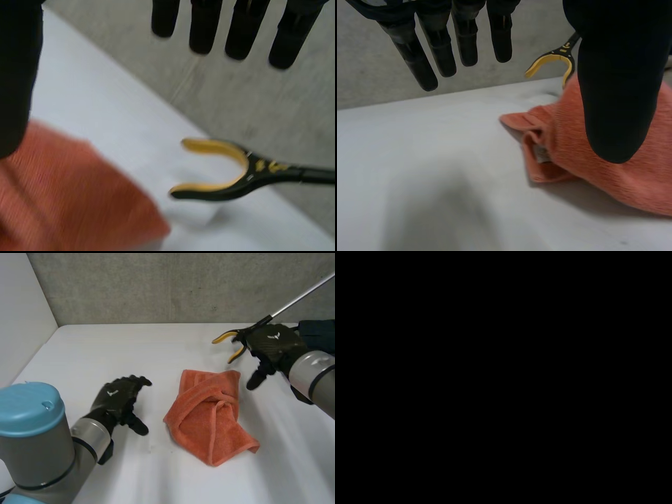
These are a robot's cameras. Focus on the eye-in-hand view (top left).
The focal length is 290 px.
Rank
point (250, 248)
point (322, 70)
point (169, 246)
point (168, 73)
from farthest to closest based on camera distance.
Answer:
point (168, 73) → point (322, 70) → point (250, 248) → point (169, 246)

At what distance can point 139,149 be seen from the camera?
1.646 feet

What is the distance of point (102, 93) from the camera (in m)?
0.618

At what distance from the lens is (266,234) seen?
493 mm

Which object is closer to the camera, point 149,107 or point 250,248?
point 250,248

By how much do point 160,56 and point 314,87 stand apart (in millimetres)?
369

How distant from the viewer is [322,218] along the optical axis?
2.072ft

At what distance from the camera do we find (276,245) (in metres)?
0.481

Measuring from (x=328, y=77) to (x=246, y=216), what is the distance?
0.325 metres

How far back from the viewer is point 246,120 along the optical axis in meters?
0.679

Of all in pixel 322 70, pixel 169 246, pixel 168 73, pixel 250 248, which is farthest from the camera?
pixel 168 73

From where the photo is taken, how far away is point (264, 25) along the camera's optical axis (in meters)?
0.631

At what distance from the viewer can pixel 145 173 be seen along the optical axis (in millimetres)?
452

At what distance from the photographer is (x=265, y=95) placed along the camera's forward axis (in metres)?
0.651

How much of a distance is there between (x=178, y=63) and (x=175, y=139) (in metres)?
0.226

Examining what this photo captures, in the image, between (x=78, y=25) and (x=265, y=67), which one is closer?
(x=265, y=67)

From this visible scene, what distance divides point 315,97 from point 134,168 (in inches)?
16.14

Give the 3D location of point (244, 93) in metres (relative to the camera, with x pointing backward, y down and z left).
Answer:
(-0.673, -0.074, -0.175)

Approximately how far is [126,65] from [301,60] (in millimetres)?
441

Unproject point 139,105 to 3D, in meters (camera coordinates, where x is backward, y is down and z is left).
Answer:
(-0.666, -0.045, 0.063)

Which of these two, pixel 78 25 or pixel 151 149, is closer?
pixel 151 149

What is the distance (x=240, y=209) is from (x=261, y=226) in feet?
0.149

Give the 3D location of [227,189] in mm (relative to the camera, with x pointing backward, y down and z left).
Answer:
(-333, 74, -69)
